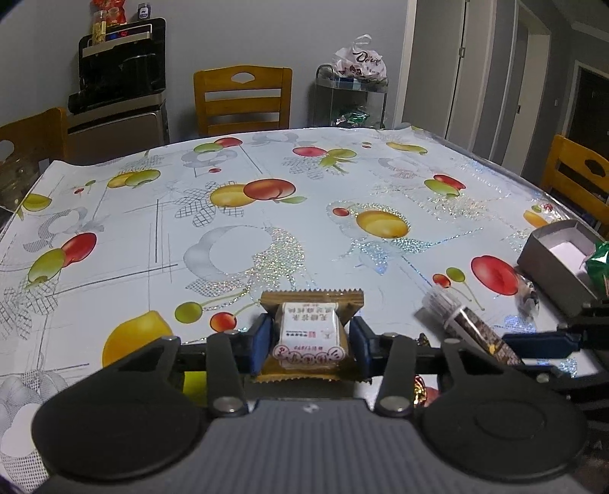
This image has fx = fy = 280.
Q1. Please tell me the depth of point [96, 261] as seen from the camera.
A1. about 204 millimetres

Q2. Distance of point [70, 179] from camera < 250 millimetres? (Y/N)
A2. N

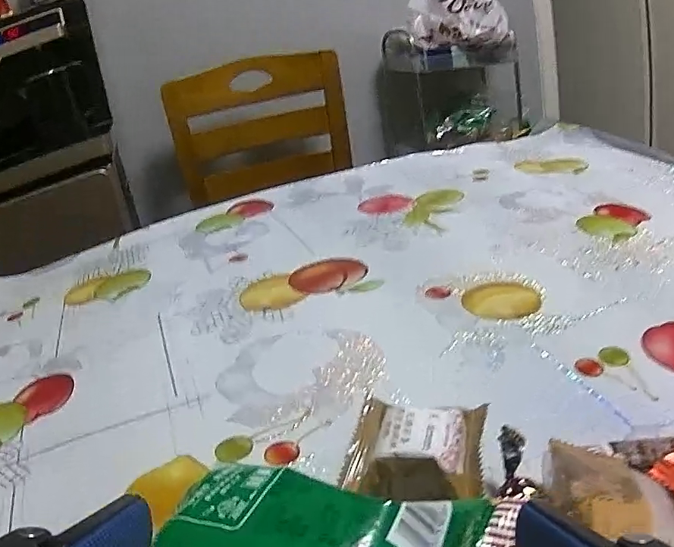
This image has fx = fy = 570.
Q3. Please tell me the depth of point [272, 75] as seen from the camera.
A3. about 1305 millimetres

Q4. Distance of point [77, 466] from camera < 410 millimetres? (Y/N)
A4. Y

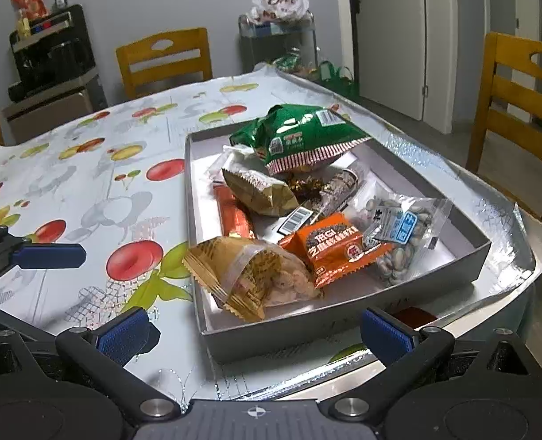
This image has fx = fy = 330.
Q5. Please tell me the depth of point [94, 12] as seen from the camera.
A5. about 1172 millimetres

Q6. Distance of point [127, 17] from camera < 610 millimetres? (Y/N)
A6. N

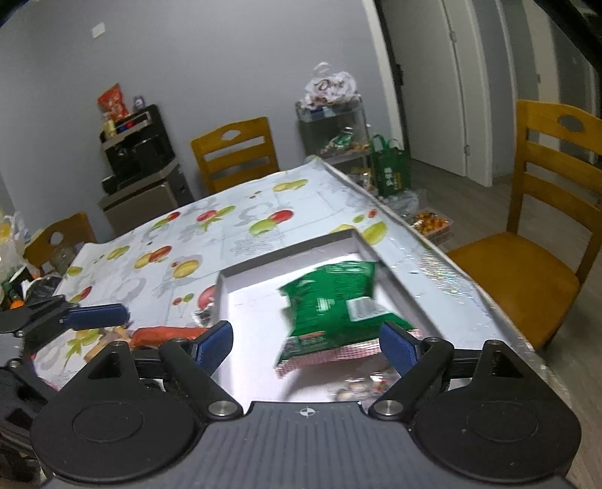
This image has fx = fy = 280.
Q7. Please tell me the depth of point [427, 61] as seen from the camera.
A7. about 1873 millimetres

Q8. Distance of point [265, 164] from camera < 700 millimetres? (Y/N)
A8. N

